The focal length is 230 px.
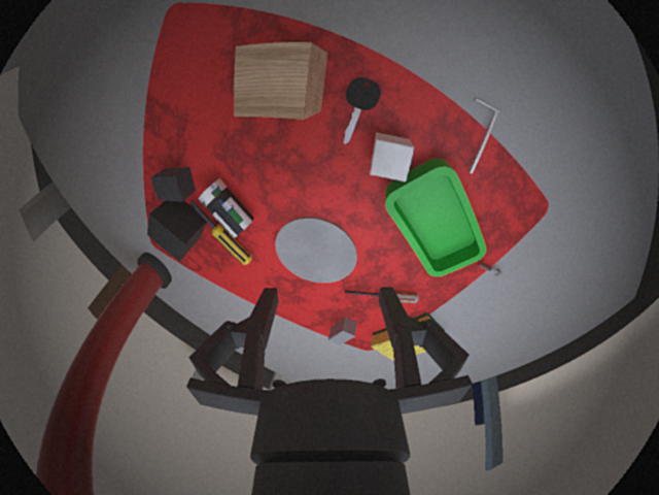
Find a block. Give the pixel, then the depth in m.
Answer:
(391, 157), 0.162 m

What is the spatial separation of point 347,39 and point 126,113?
296 mm

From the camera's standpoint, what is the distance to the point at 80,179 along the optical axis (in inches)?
11.09

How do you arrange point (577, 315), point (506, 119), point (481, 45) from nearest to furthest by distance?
point (481, 45) → point (506, 119) → point (577, 315)

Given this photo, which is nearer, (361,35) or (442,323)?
(361,35)

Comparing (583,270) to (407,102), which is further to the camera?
(583,270)

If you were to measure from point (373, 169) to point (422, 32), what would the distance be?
127 millimetres

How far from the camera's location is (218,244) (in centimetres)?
30.6

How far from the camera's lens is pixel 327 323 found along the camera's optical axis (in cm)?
37.7

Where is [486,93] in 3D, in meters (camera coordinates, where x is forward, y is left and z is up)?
(0.131, -0.131, 0.129)

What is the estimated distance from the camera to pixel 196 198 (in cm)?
26.0

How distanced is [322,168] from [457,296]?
24.4cm

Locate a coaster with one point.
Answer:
[316,250]

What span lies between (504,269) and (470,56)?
24.7 centimetres

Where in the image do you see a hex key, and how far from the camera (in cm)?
[487,131], 14.9 cm

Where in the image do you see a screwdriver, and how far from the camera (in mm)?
(402, 294), 284 mm

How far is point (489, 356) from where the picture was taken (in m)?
0.381

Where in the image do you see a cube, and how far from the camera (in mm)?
(279, 79), 119 mm

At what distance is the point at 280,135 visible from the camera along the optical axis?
19.5cm

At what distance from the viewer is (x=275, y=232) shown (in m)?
0.271

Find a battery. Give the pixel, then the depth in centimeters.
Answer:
(227, 207), 22.5 centimeters

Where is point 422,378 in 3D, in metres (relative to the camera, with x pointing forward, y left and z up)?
(0.489, -0.237, -0.333)

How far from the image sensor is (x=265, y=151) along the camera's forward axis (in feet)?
0.679
